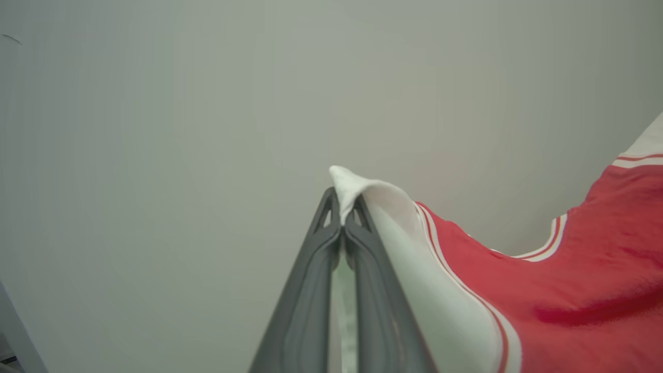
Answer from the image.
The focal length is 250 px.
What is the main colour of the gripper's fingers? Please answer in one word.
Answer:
Grey
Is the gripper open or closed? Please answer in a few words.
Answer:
Closed, pinching some fabric
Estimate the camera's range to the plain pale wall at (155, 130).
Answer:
33.5 centimeters
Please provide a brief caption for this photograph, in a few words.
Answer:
Gripper holding red and white fabric
